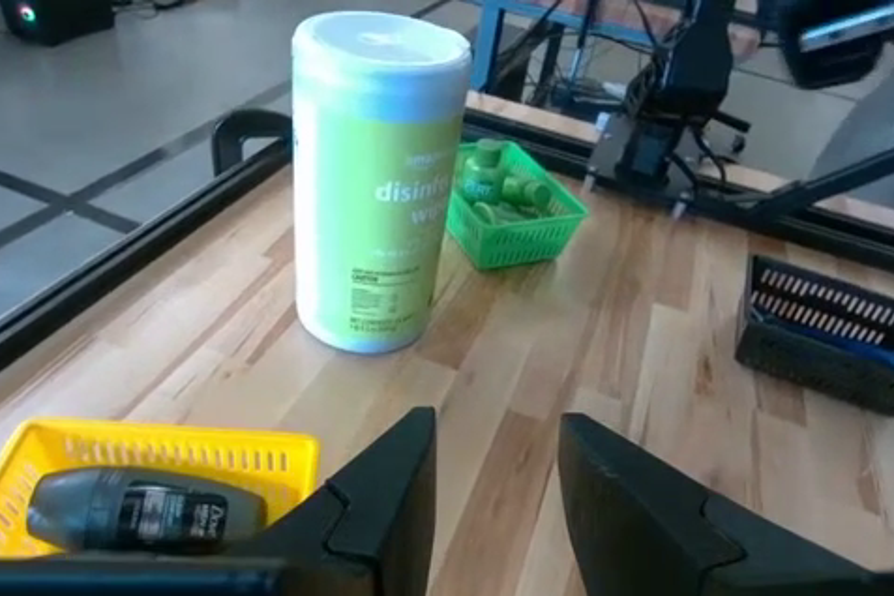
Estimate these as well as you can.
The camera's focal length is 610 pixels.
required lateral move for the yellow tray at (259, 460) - left
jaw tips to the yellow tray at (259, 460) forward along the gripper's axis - 0.193 meters
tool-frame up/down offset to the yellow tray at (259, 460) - 0.118 meters down
